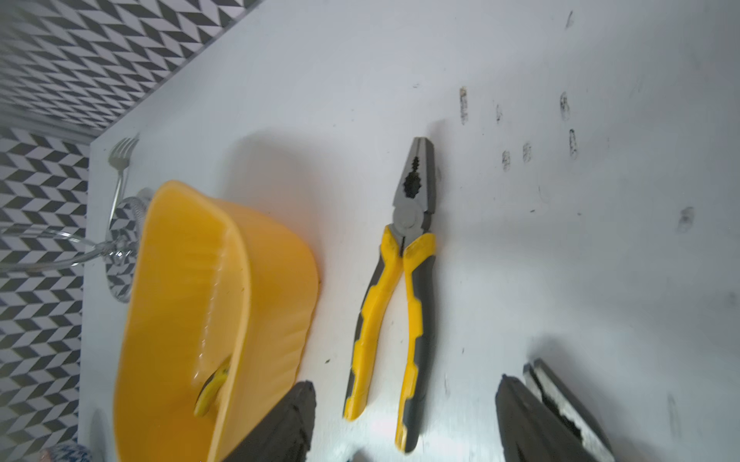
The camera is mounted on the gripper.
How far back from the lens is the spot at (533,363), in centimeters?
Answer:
13.9 cm.
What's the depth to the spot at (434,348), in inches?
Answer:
Around 6.4 in.
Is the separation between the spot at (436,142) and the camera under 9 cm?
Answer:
no
